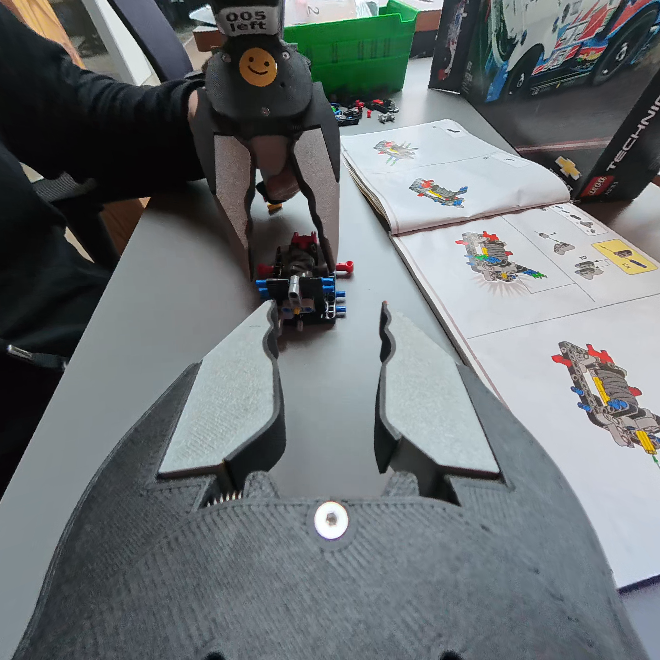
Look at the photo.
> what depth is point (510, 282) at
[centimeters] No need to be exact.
approx. 23 centimeters
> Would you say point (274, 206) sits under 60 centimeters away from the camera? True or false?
true
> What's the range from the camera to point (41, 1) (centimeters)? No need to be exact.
approx. 65 centimeters
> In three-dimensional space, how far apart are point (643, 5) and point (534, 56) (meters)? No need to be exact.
approx. 0.14 meters
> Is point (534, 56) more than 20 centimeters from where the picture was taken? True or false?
true
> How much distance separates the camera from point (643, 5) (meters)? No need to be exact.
approx. 0.22 meters
